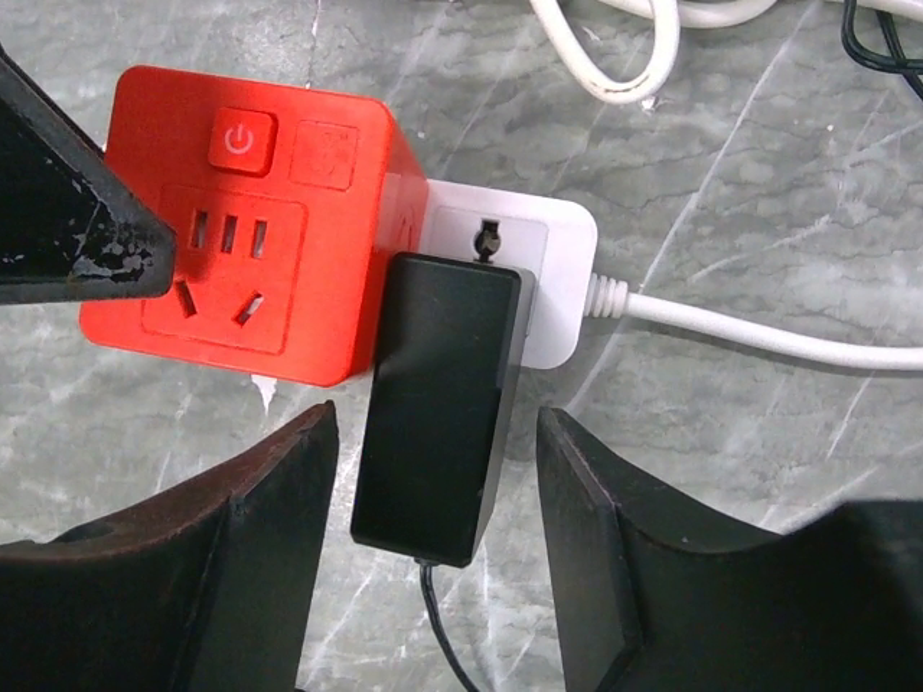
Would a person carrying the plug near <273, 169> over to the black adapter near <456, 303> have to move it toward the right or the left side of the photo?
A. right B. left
A
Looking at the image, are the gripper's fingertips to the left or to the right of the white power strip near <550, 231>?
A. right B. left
B
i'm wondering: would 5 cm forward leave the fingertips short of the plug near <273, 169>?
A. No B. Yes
A
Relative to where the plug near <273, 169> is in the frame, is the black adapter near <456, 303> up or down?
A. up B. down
B
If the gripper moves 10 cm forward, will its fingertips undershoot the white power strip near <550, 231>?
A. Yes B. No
B
